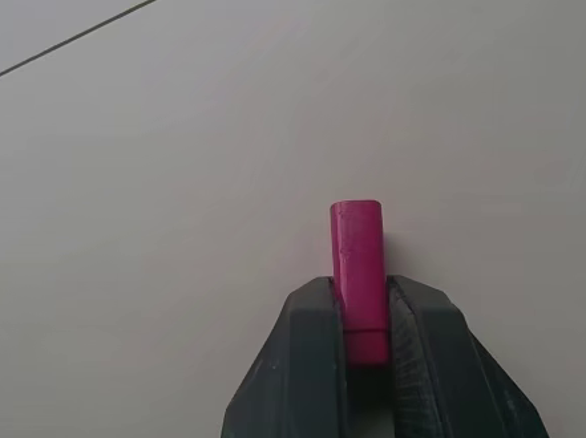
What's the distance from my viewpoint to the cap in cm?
9 centimetres
